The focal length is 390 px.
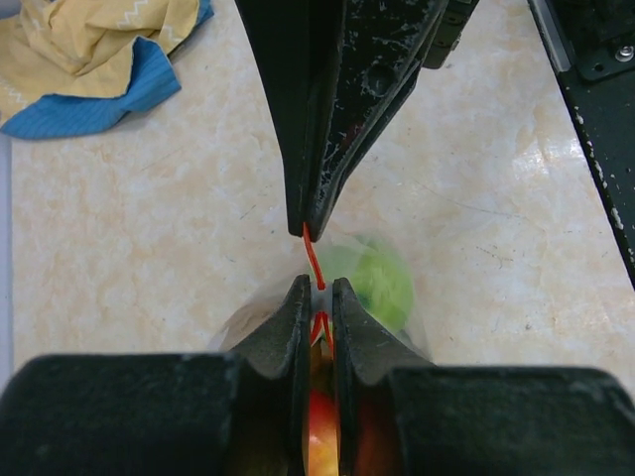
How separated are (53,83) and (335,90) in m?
0.606

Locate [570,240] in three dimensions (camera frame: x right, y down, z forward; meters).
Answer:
(0.213, 0.002, 0.331)

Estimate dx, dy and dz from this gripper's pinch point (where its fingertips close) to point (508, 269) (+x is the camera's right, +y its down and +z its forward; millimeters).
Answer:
(164, 8, 193)

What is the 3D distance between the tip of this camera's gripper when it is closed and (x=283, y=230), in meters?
0.271

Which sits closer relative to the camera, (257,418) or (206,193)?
(257,418)

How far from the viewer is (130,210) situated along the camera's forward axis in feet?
1.589

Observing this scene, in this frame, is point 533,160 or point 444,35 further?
point 533,160

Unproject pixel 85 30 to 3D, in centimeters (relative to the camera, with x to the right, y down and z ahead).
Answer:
(-29.1, -25.6, 47.0)

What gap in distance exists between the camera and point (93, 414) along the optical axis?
3.1cm

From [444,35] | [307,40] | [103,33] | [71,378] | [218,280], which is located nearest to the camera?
[71,378]

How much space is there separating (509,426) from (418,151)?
0.376 metres

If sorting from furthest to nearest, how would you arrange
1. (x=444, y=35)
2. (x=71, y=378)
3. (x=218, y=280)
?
(x=218, y=280) > (x=444, y=35) > (x=71, y=378)

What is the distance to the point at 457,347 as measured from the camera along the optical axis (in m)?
0.345

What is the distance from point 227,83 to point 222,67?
0.025m

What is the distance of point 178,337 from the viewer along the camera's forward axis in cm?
43.4

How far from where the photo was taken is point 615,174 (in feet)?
1.070

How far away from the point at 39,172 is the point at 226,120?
307mm

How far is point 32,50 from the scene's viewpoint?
54.8 centimetres

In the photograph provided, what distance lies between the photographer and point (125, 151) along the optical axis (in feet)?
1.651

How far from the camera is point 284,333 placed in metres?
0.093

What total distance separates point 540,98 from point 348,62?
33.6 cm

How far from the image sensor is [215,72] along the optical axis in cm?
47.8

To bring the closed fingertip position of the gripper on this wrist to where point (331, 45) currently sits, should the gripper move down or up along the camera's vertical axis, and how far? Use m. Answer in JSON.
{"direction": "up", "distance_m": 0.067}

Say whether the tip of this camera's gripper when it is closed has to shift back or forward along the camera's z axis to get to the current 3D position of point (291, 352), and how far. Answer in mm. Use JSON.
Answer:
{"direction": "back", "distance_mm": 69}

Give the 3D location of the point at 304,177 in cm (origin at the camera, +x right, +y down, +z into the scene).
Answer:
(-0.6, -2.1, 13.2)

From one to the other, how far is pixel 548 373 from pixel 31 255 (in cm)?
64.8

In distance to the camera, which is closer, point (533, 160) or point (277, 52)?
point (277, 52)
